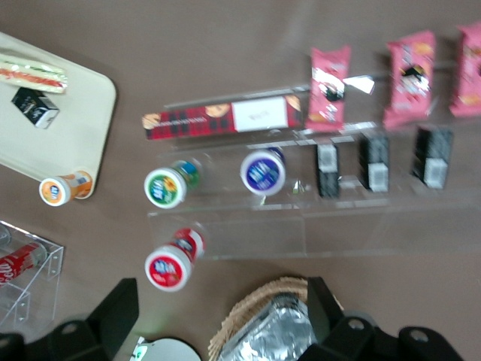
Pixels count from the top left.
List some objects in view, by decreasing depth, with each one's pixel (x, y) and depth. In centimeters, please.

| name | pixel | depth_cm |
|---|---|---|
| clear acrylic display stand | [28, 302] | 73.0 |
| white tray | [75, 140] | 60.1 |
| small black box | [40, 110] | 56.8 |
| woven basket | [247, 307] | 54.7 |
| orange gum bottle | [55, 190] | 53.9 |
| clear acrylic display stand | [298, 227] | 53.5 |
| pink snack packet | [329, 70] | 42.5 |
| red plaid cookie box | [276, 112] | 40.7 |
| pink snack packet | [412, 56] | 40.1 |
| small black box | [327, 165] | 38.0 |
| small black box | [373, 149] | 36.5 |
| small black box | [433, 150] | 35.3 |

